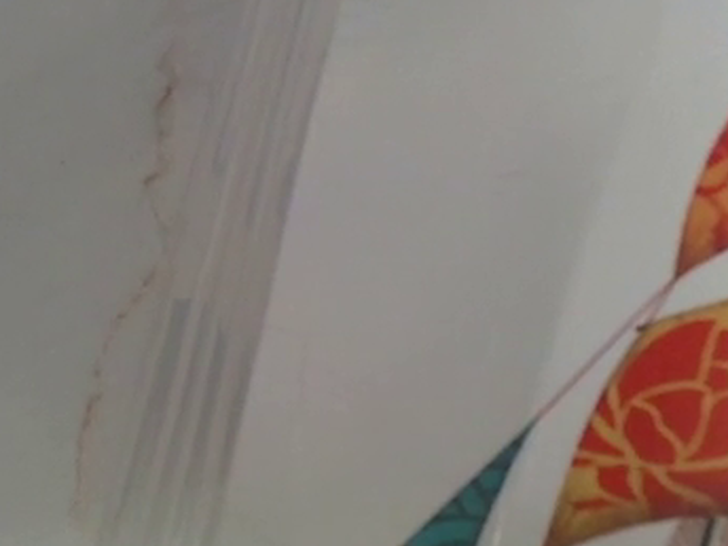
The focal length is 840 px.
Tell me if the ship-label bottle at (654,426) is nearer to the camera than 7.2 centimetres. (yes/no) yes
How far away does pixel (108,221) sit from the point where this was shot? 11.2 centimetres
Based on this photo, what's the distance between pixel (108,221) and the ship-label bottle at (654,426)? 8.5 centimetres
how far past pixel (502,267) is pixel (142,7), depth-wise 6.4 centimetres
